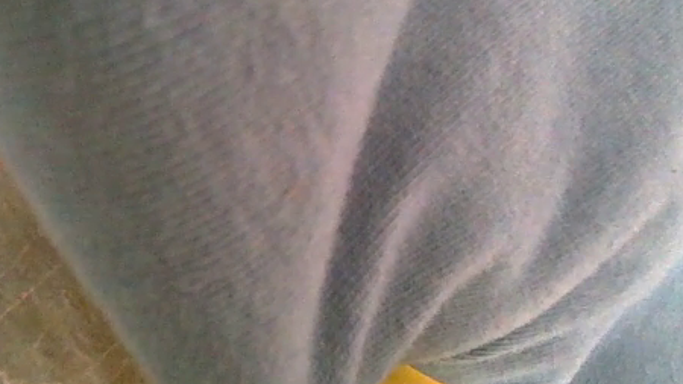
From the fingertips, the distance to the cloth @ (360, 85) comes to 2 in.
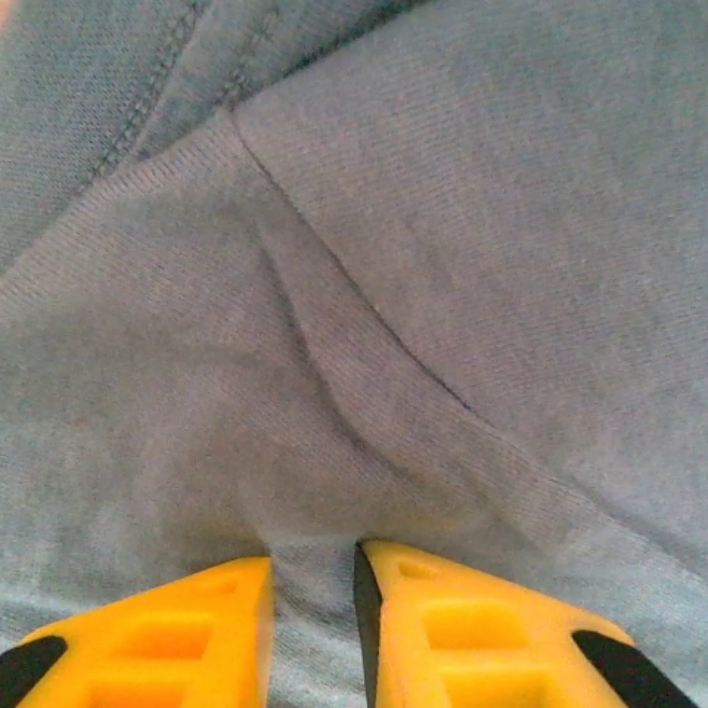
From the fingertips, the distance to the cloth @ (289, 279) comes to 2 in.
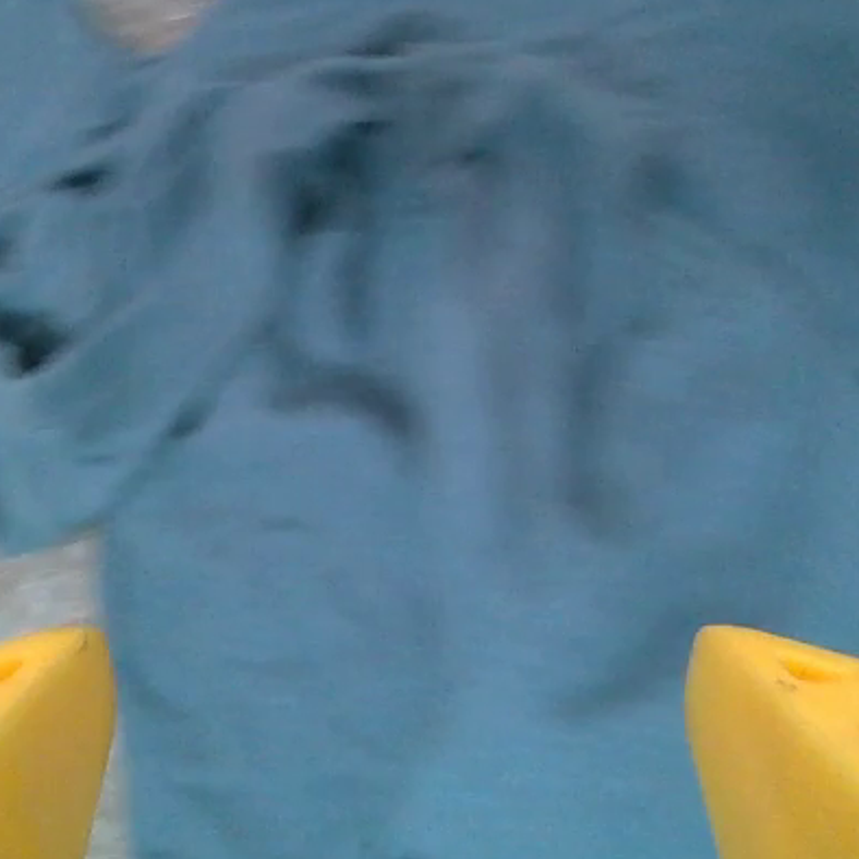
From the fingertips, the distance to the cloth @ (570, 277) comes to 7 in.
